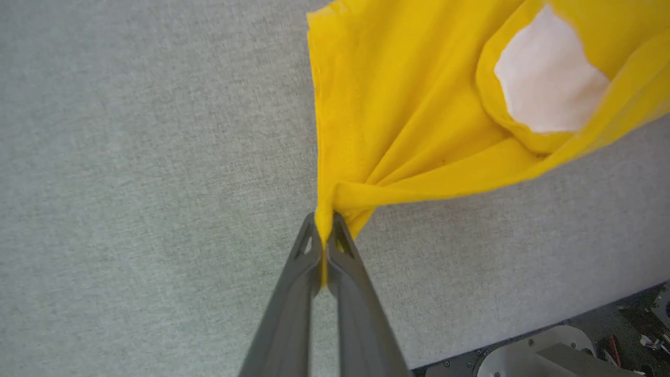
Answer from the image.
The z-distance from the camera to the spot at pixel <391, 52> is 11.5 cm.
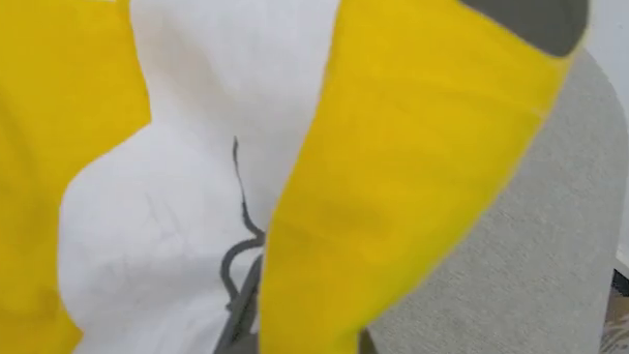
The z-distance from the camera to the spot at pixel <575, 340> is 28.7 cm.
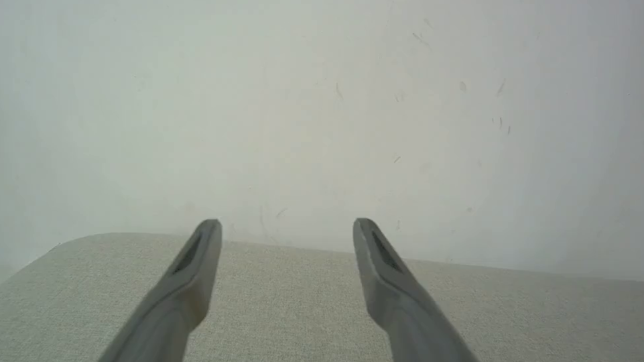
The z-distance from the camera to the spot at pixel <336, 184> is 61.1 cm.
